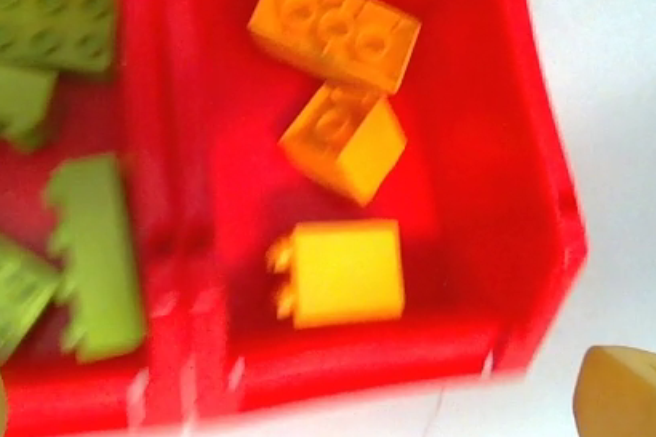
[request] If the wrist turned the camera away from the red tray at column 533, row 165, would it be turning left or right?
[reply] left
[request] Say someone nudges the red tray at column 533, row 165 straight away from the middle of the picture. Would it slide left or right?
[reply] right
